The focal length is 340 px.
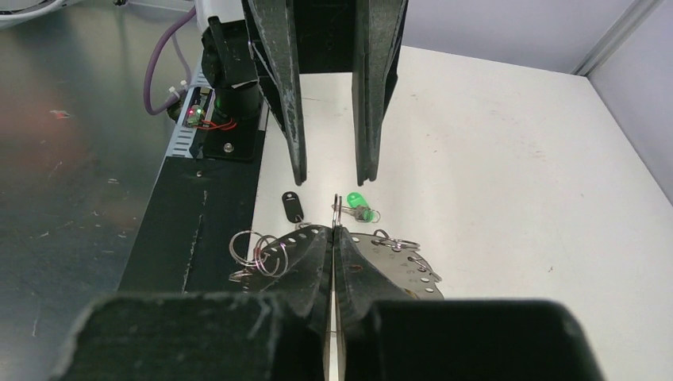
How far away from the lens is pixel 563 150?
612 millimetres

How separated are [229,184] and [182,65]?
0.853 feet

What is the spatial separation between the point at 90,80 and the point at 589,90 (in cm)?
96.0

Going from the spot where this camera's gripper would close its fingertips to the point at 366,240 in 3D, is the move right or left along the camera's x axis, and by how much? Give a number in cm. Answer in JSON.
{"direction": "right", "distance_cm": 3.9}

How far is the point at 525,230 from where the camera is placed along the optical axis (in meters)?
0.495

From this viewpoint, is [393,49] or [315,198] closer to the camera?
[393,49]

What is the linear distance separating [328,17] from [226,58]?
27.5 centimetres

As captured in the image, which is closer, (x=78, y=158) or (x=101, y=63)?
(x=78, y=158)

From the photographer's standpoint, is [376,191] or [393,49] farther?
[376,191]

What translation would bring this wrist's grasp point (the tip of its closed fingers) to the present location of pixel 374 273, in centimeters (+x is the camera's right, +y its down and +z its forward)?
(1.2, 0.4, -5.6)

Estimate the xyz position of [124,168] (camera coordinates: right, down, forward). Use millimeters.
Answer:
(-276, -32, 441)

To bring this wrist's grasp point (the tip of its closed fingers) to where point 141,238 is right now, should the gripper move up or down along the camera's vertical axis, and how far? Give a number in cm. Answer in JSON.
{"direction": "down", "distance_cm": 3.4}

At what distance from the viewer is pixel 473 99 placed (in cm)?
65.0

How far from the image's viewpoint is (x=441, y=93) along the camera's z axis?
0.643 m

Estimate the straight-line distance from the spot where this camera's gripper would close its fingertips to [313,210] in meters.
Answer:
0.306

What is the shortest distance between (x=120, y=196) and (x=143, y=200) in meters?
0.028

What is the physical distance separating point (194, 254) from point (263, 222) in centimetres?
8.8

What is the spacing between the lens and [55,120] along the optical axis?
464mm

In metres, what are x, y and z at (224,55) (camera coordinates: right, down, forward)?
(-0.133, -0.163, 0.401)

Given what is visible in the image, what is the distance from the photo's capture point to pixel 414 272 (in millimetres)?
426

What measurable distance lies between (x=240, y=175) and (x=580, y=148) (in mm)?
604

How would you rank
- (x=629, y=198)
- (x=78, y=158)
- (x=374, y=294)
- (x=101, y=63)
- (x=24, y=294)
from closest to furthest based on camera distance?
(x=374, y=294)
(x=24, y=294)
(x=78, y=158)
(x=101, y=63)
(x=629, y=198)

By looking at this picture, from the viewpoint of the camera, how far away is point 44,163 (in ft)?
1.399

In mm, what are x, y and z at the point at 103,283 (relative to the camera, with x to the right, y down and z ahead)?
(-248, 96, 360)

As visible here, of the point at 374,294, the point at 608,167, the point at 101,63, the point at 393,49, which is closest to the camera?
the point at 374,294

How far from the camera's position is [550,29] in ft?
2.426

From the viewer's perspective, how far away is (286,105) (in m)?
0.139
